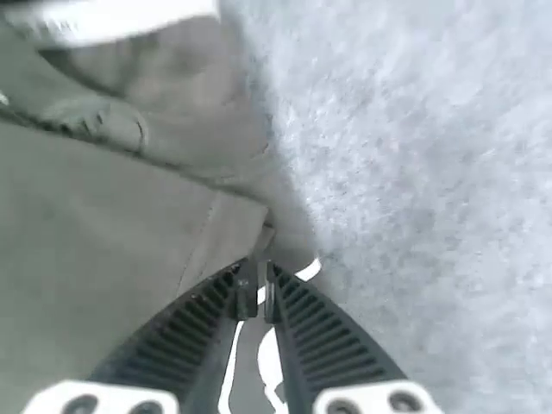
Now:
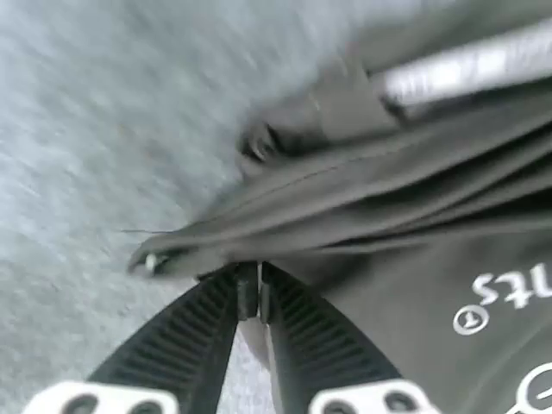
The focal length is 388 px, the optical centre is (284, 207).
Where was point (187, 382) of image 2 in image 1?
on the gripper
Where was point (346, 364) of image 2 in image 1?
on the gripper
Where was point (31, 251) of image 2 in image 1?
out of view
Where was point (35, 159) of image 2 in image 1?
out of view
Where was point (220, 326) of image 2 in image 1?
on the gripper
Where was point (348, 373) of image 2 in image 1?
on the gripper
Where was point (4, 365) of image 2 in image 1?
out of view
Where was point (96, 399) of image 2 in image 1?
on the gripper
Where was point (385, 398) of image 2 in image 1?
on the gripper
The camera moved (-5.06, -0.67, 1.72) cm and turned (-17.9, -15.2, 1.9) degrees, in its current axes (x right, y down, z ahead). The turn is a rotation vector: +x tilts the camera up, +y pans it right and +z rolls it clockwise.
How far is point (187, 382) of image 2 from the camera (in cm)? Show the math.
Same point in image 1: it moves with the camera, so can't triangulate
Depth by eye: about 8.1 cm
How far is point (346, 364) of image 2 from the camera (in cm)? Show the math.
Same point in image 1: it moves with the camera, so can't triangulate
Depth by eye: about 8.7 cm
